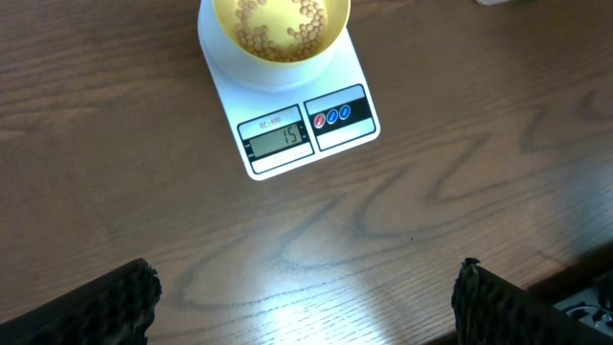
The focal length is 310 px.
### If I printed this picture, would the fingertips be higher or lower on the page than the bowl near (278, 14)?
Lower.

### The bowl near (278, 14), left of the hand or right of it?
Left.

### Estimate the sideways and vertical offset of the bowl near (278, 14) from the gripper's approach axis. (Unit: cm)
3.0 cm left, 7.7 cm up.

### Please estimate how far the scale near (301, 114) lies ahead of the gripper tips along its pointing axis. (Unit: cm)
25.0 cm.

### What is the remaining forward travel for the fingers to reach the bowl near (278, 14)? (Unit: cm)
27.1 cm.

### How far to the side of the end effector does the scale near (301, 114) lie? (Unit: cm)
0.8 cm left.

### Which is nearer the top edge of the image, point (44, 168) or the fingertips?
Point (44, 168).

